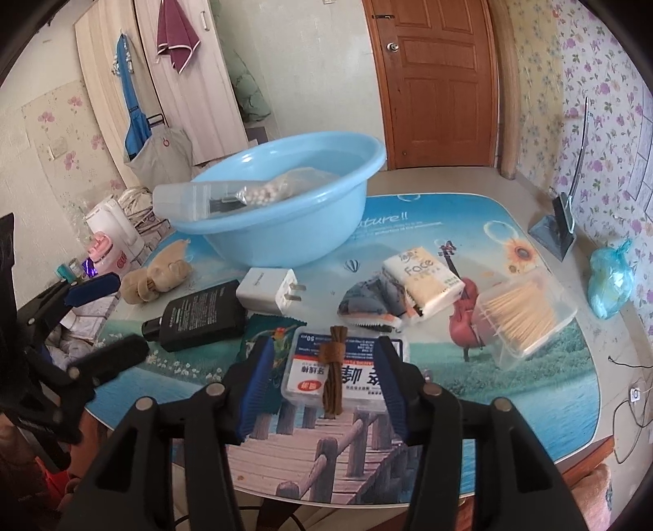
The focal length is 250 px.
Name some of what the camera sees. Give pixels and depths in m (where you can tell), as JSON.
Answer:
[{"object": "beige plush toy", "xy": [160, 273], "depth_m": 0.250}, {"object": "white charger", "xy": [272, 290], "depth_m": 0.205}, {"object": "brown band", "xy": [331, 375]}, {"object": "light blue basin", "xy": [285, 228], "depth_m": 0.196}, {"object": "tissue pack", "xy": [425, 277], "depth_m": 0.187}, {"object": "table", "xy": [537, 398]}]

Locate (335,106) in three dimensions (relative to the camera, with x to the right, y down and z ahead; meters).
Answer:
(0.071, -1.032, 1.279)

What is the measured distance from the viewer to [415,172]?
1478 mm

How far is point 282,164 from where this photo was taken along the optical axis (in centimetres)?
34.4

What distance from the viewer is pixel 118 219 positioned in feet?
1.682

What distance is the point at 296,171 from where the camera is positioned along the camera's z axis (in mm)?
193

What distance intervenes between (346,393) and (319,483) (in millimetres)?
64

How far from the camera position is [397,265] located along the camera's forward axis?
0.667ft

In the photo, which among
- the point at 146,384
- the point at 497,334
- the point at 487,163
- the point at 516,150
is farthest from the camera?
the point at 487,163

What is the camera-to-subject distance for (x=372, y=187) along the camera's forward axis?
1.424 metres

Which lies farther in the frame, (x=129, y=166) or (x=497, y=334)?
(x=129, y=166)

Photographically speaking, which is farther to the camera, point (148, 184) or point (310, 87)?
point (310, 87)

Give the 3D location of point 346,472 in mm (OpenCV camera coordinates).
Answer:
(14, 118, 116)

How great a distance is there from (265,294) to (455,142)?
176.1 cm

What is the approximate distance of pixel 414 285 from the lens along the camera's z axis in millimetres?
185

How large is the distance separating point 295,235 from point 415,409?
16.7cm

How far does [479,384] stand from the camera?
13.7cm

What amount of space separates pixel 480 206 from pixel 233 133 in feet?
2.811
